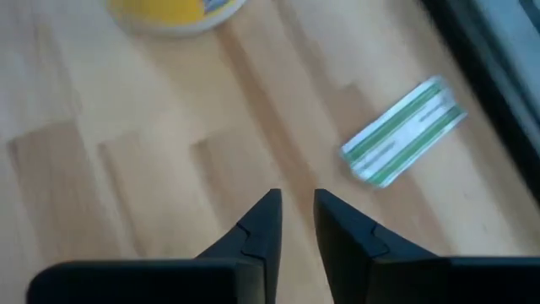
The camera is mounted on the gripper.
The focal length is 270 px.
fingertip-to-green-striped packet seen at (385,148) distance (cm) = 8.8
